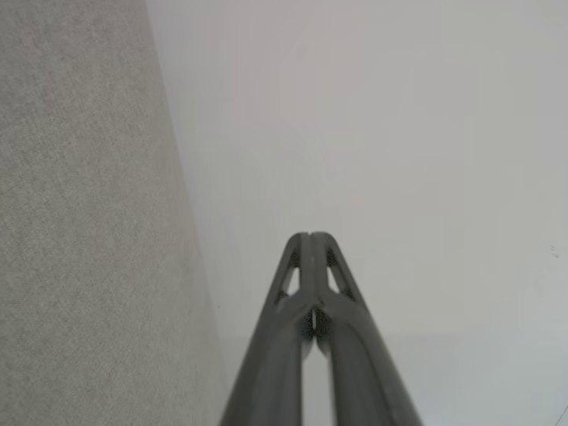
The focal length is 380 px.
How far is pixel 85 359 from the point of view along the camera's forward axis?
24.8cm

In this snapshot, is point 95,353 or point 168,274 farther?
point 168,274

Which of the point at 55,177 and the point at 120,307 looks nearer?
the point at 55,177

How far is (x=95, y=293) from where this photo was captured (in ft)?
0.839

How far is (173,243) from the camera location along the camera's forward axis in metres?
0.399

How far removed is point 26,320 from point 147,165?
165 millimetres

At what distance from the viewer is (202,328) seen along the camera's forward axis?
527 mm

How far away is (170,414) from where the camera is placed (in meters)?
0.388

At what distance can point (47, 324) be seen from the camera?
0.214 m

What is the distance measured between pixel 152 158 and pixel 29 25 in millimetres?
158

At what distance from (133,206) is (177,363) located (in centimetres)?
18.7

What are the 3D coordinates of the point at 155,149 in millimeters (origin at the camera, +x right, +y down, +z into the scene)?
(-117, -59, 357)

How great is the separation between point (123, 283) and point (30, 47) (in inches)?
6.51

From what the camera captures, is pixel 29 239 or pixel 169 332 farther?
pixel 169 332

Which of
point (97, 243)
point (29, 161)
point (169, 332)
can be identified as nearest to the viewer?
point (29, 161)

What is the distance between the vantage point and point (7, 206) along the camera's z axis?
186 millimetres

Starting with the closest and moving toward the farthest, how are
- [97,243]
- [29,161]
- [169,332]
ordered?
[29,161] → [97,243] → [169,332]

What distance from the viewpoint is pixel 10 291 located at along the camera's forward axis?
190 mm

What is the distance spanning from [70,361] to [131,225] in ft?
0.337

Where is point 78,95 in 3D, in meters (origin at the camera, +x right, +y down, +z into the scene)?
(-0.126, -0.072, 0.238)

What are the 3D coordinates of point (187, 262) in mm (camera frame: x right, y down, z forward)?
(-111, 56, 457)

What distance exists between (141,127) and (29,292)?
0.549ft

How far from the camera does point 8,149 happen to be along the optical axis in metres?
0.187
